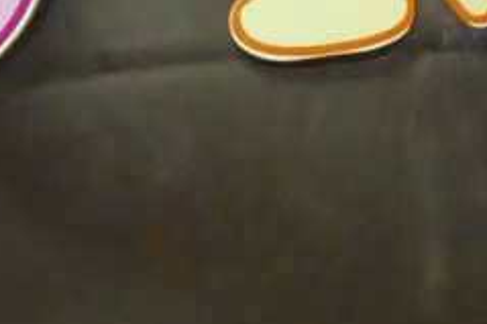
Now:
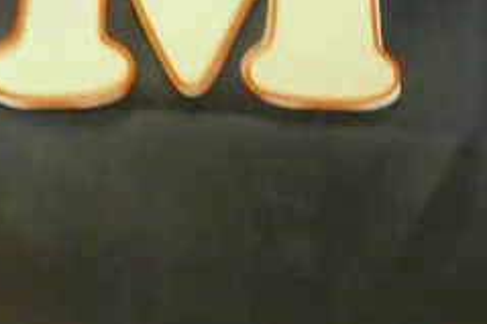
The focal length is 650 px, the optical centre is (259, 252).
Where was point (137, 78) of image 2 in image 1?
[418, 14]
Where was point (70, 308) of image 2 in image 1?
[368, 294]
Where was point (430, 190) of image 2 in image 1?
out of view
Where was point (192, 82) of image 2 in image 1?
[480, 13]
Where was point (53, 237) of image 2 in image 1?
[344, 213]
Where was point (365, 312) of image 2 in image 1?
out of view
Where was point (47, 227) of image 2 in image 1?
[336, 201]
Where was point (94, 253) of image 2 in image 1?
[393, 227]
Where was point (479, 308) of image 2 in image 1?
out of view
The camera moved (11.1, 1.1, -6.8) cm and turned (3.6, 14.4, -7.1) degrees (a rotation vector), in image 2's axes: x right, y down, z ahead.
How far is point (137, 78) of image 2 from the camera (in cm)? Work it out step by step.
In image 1: (418, 14)
Lens distortion: too large to triangulate
Estimated depth ≈ 46.8 cm
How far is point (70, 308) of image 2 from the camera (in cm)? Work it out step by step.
In image 1: (368, 294)
Lens distortion: too large to triangulate
Estimated depth ≈ 51.7 cm
